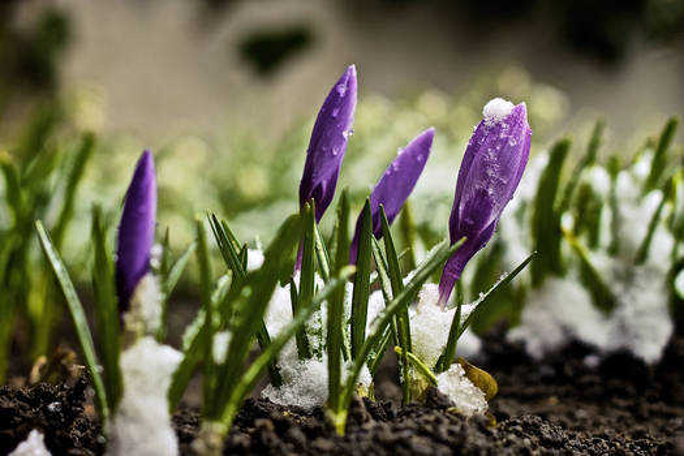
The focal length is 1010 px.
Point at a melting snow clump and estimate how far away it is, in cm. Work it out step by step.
Position in the image: (304, 370)
Edge pixels: (297, 275), (308, 409)
Size in the image = √((308 - 297)² + (409 - 275)²) = 134 px
Actual size ≈ 3.0 cm
Distance = focal length · actual size / size in the image = 1010 · 3.0 / 134 = 22.6 cm
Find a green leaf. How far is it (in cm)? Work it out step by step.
Position in the image: (336, 305)
Edge pixels: (331, 407), (344, 190)
Size in the image = √((344 - 331)² + (407 - 190)²) = 217 px
Actual size ≈ 4.5 cm
Distance = focal length · actual size / size in the image = 1010 · 4.5 / 217 = 20.9 cm
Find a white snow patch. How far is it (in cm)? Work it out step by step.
Position in the image: (593, 325)
Edge pixels: (508, 332), (667, 308)
Size in the image = √((667 - 508)² + (332 - 308)²) = 161 px
Actual size ≈ 5.5 cm
Distance = focal length · actual size / size in the image = 1010 · 5.5 / 161 = 34.5 cm
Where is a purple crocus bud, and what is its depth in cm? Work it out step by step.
Position in the image: (486, 184)
Edge pixels: (442, 304), (512, 106)
Size in the image = √((512 - 442)² + (304 - 106)²) = 210 px
Actual size ≈ 4.5 cm
Distance = focal length · actual size / size in the image = 1010 · 4.5 / 210 = 21.6 cm
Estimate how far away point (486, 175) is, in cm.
21.5
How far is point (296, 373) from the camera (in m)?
0.226
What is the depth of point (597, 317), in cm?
35.3
